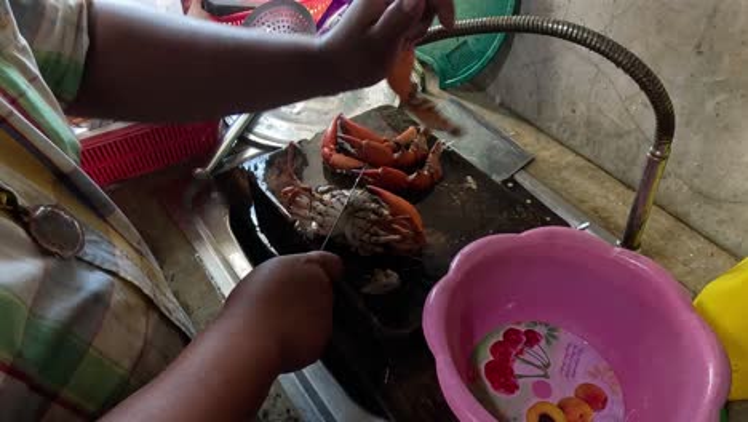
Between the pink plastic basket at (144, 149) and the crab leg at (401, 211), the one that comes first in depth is the crab leg.
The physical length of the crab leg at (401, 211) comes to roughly 4in.
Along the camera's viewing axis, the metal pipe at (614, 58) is 38in out.
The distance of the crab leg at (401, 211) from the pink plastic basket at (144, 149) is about 17in.
